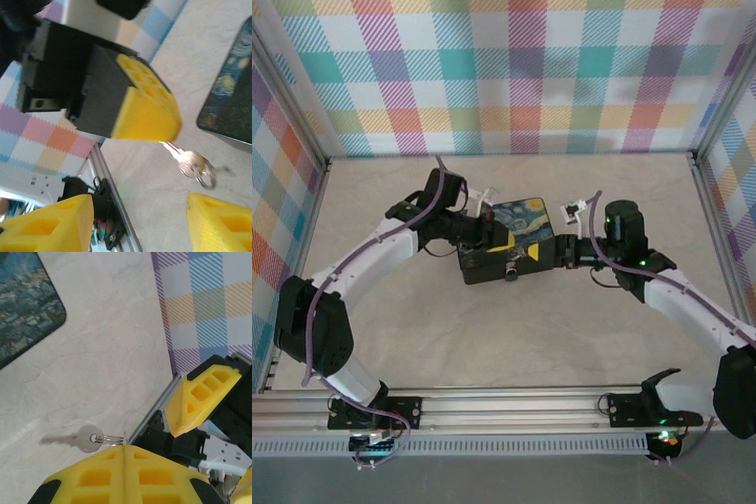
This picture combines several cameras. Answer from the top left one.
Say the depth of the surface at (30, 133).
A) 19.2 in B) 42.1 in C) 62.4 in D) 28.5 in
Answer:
D
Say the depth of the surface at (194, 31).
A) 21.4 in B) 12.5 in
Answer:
A
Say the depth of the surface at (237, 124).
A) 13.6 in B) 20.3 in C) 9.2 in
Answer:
C
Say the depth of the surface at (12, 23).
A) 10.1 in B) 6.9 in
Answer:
B
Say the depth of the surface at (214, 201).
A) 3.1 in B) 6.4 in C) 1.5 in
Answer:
A
